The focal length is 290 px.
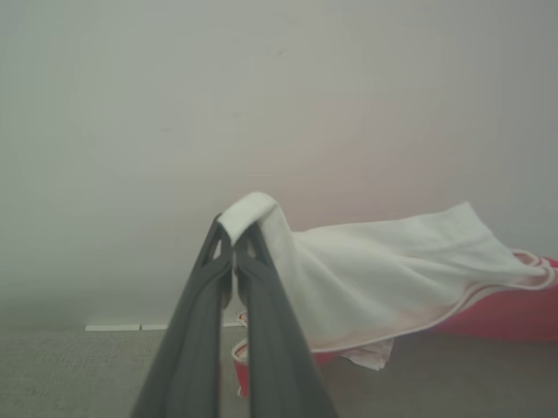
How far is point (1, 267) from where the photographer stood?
36.0 centimetres

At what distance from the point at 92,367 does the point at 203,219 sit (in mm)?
207

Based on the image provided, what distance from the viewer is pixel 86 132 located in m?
0.306

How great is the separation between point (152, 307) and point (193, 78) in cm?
34.3

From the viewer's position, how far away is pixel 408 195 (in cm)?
41.5

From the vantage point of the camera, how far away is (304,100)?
32.4cm

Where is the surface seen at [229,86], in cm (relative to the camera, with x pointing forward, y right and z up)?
(30.3, -5.4, 13.5)

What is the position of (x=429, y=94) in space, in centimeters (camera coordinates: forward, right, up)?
(34.1, 17.3, 13.3)

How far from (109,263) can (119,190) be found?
0.121 meters

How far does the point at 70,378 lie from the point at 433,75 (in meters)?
0.470

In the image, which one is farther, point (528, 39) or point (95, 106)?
point (528, 39)

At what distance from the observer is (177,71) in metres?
0.287

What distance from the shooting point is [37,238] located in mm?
358

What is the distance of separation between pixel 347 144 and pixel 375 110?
0.160 ft

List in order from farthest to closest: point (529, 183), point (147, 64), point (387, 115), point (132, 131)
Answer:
point (529, 183)
point (387, 115)
point (132, 131)
point (147, 64)

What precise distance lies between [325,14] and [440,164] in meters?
0.241

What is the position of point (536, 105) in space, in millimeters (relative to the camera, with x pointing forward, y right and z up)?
(369, 319, 128)

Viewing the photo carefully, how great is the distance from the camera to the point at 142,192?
0.356 meters

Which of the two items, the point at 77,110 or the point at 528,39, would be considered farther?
the point at 528,39

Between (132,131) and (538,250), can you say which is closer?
(132,131)

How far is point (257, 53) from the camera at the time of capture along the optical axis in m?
0.290

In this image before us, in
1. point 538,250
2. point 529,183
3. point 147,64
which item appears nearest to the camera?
point 147,64

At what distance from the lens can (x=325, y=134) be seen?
349 mm
